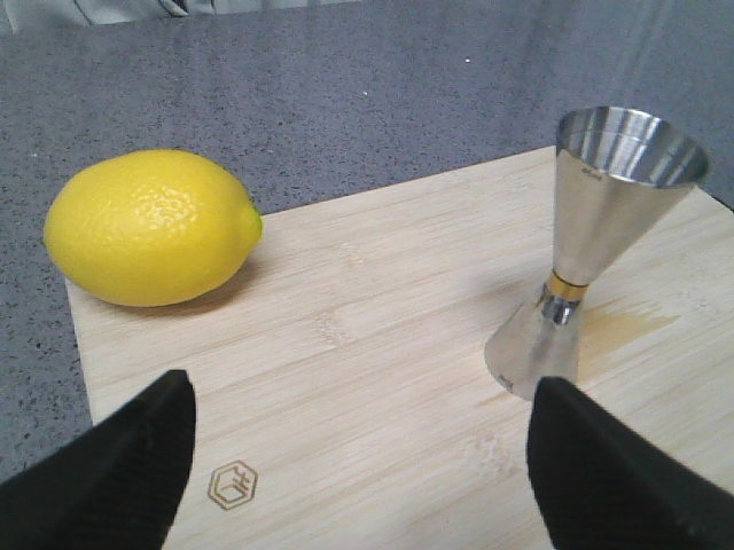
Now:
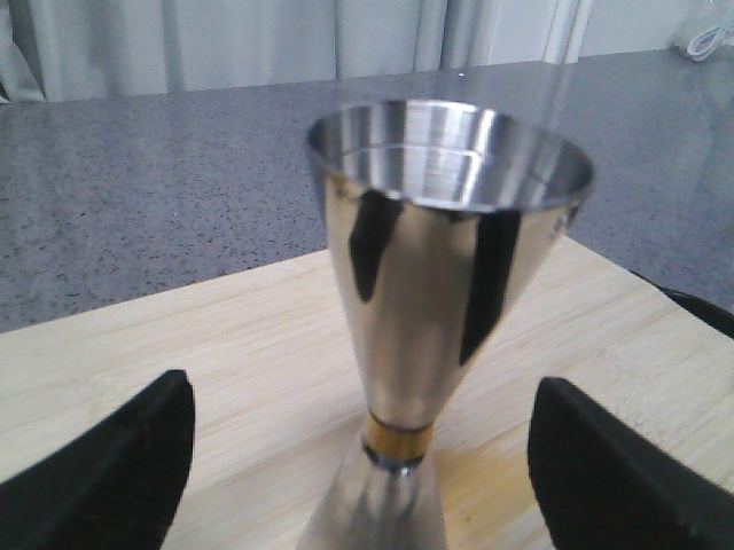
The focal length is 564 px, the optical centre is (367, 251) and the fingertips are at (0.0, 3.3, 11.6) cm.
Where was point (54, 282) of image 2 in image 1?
[280, 177]
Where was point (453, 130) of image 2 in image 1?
[634, 125]
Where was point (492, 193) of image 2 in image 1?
[650, 165]
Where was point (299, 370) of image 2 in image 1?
[469, 251]
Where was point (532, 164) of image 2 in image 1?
[677, 153]
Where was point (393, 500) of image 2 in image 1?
[557, 322]
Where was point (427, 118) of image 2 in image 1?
[620, 117]
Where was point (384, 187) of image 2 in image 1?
[588, 155]
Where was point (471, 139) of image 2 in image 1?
[643, 132]
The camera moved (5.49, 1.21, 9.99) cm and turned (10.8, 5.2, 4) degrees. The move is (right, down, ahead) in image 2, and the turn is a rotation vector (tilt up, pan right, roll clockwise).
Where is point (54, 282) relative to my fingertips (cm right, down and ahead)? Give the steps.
In image 1: (280, 177)
Lens distortion: small
Without the rotation = (280, 177) rotated by (-10.8, -5.2, -4) degrees = (226, 292)
Shift in x = 226 - 54 = 172 px
Pixels from centre = 226 - 367 = -141 px
Depth = (focal length * move right - pixels from centre * move ahead) / shift = (564 * 5.49 - (-141) * 9.99) / 172 = (3096.36 - (-1408.59)) / 172 = 4504.95 / 172 = 26.2 cm
Right of the camera = (x - centre x) * depth / focal length = (54 - 367) * 26.2 / 564 = -14.5 cm
Down from the camera = (y - centre y) * depth / focal length = (282 - 251) * 26.2 / 564 = 1.4 cm
From the fingertips = (right, down, depth) - fingertips = (-14.5, 1.4, 26.2) - (0.0, 3.3, 11.6) = (-14.5, -1.9, 14.6) cm
Between the fingers? no
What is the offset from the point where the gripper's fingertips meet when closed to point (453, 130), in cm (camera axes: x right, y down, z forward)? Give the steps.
In image 1: (634, 125)
Lens distortion: small
Without the rotation = (634, 125) rotated by (-10.8, -5.2, -4) degrees = (563, 221)
Shift in x = 563 - 453 = 110 px
Pixels from centre = 563 - 367 = 196 px
Depth = (focal length * move right - pixels from centre * move ahead) / shift = (564 * 5.49 - 196 * 9.99) / 110 = (3096.36 - 1958.04) / 110 = 1138.32 / 110 = 10.3 cm
Right of the camera = (x - centre x) * depth / focal length = (453 - 367) * 10.3 / 564 = 1.6 cm
Down from the camera = (y - centre y) * depth / focal length = (130 - 251) * 10.3 / 564 = -2.2 cm
From the fingertips = (right, down, depth) - fingertips = (1.6, -2.2, 10.3) - (0.0, 3.3, 11.6) = (1.6, -5.5, -1.3) cm
Between the fingers? no
